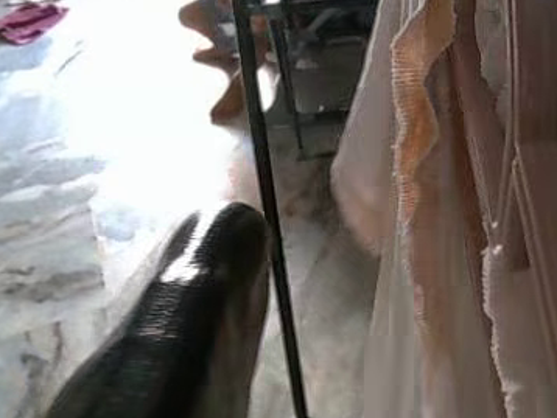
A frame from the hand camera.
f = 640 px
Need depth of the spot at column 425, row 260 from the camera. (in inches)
about 4.7 in
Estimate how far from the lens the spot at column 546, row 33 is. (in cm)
about 7.1 cm
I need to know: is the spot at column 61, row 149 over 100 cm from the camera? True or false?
true
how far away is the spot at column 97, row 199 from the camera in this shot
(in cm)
about 130.2 cm
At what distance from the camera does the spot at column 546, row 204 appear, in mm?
about 67 mm
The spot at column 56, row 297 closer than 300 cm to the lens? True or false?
true
